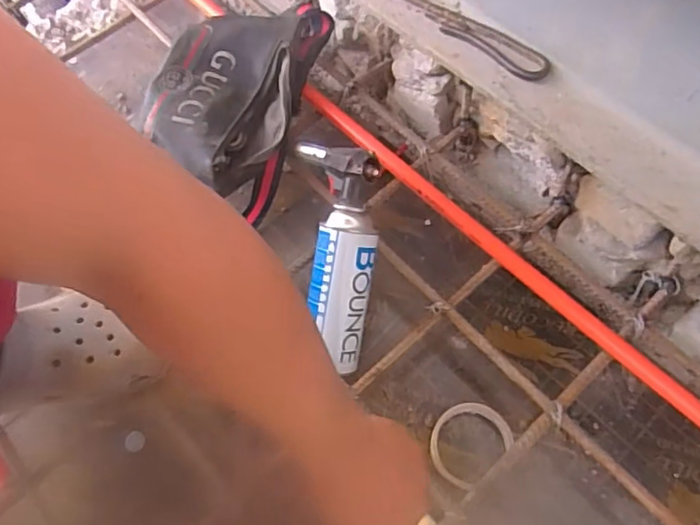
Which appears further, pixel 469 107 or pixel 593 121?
pixel 469 107

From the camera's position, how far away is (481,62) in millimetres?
616

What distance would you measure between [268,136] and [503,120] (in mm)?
288

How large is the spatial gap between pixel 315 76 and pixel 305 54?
0.496ft

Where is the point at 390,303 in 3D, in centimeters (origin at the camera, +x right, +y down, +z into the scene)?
(5.2, 5.1, 72.8)

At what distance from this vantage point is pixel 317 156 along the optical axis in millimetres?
678

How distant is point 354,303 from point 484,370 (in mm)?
179

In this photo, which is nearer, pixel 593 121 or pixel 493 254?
pixel 593 121

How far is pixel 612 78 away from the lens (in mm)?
552

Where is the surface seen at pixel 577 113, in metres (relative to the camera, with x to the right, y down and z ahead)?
(0.233, -0.153, 0.585)

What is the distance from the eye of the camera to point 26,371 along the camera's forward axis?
1.865 ft

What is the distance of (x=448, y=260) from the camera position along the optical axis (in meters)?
0.740

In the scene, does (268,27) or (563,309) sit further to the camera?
(268,27)

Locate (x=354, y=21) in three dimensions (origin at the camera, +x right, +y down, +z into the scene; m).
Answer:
(0.006, -0.340, 0.801)

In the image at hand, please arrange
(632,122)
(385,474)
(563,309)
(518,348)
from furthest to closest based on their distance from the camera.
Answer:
(518,348) > (563,309) > (632,122) > (385,474)

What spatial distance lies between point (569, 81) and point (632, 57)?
0.076m

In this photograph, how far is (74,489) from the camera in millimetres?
653

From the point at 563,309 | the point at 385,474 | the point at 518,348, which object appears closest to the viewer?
the point at 385,474

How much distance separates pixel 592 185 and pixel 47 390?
618 millimetres

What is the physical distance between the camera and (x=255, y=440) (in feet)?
2.262

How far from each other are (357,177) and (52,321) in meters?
0.348

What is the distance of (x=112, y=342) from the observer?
59.9cm

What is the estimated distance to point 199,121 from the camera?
67.7 cm
